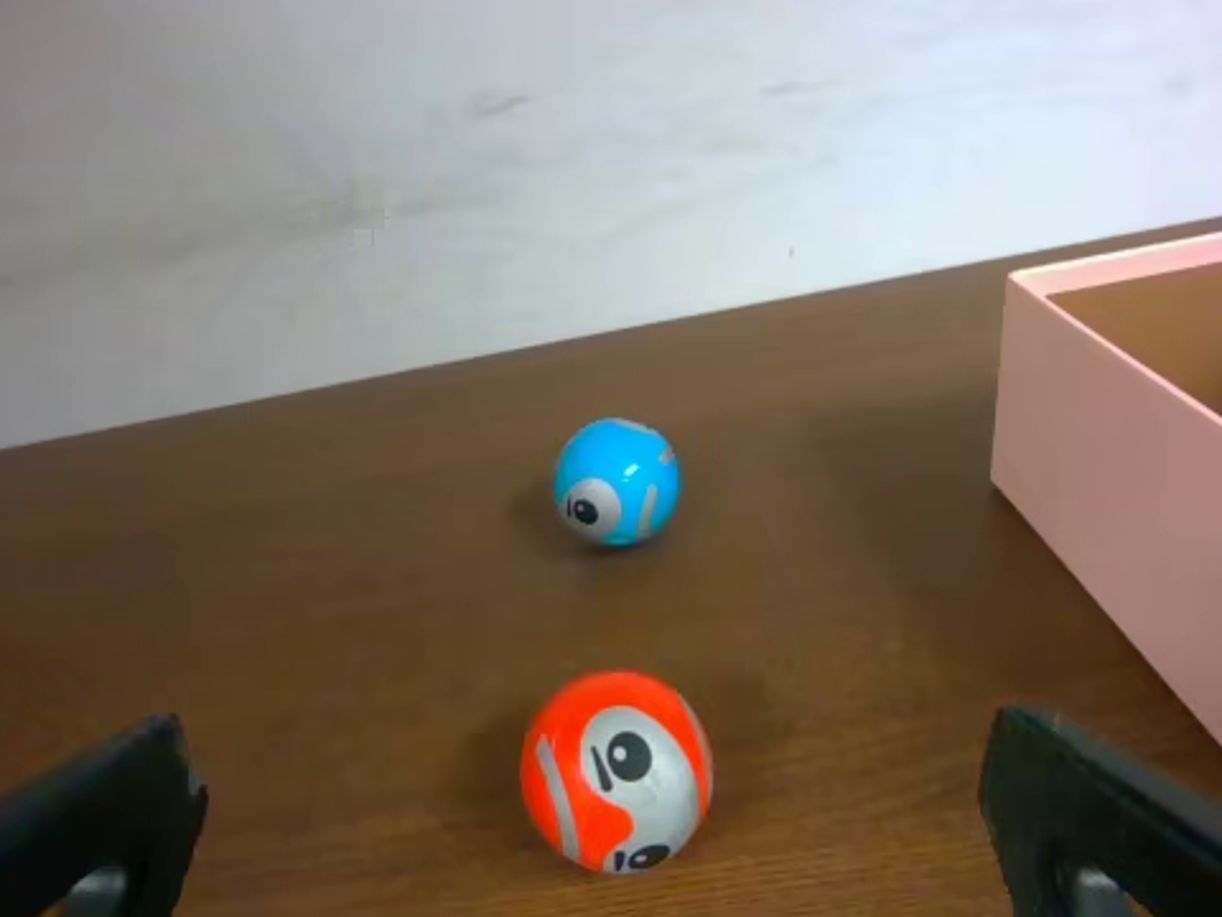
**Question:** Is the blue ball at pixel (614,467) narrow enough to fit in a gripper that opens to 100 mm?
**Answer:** yes

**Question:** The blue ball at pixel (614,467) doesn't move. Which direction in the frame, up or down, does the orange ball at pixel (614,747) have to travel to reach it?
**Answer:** up

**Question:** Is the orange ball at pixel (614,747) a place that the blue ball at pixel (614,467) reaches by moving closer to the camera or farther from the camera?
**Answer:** closer

